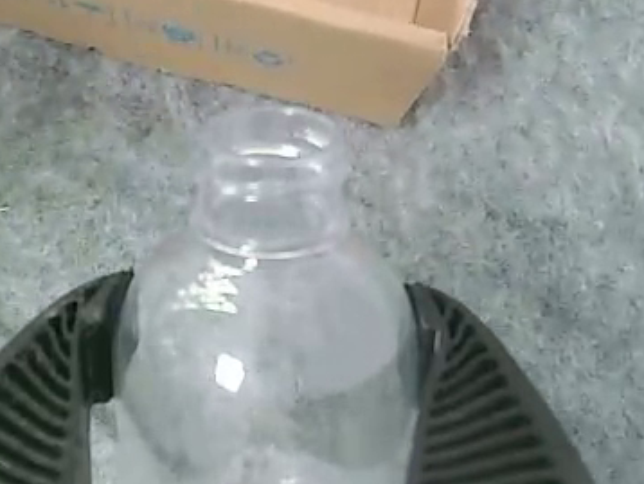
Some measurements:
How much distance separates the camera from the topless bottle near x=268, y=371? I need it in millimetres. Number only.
120
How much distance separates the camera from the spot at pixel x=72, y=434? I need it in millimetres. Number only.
99
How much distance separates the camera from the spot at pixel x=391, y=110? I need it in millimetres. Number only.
208
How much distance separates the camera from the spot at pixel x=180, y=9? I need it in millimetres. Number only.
180
